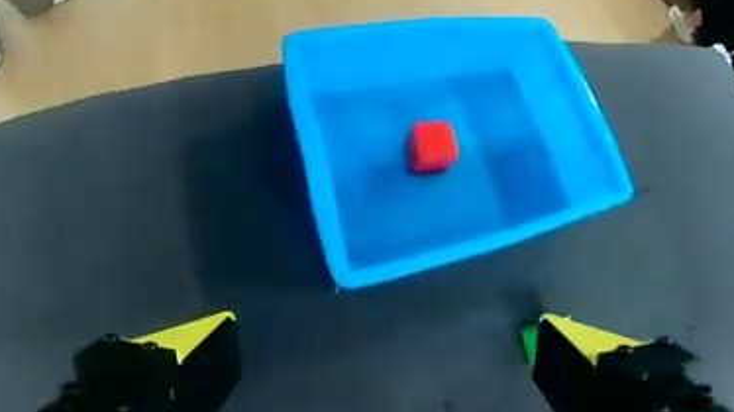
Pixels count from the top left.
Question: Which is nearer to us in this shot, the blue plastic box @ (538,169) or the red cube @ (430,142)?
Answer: The nearer one is the red cube.

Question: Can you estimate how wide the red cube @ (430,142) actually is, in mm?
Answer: Best guess: 35 millimetres.

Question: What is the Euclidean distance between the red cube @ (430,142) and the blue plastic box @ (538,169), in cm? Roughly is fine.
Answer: I get 11 centimetres.

